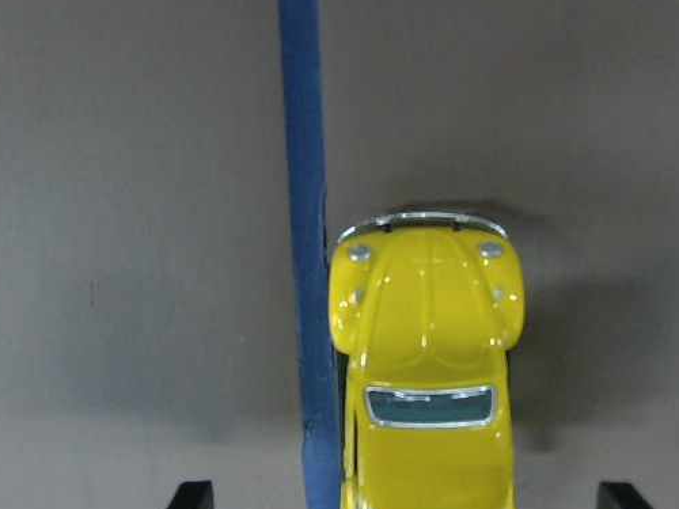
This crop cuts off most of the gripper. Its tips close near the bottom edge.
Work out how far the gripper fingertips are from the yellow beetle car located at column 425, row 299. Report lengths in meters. 0.054
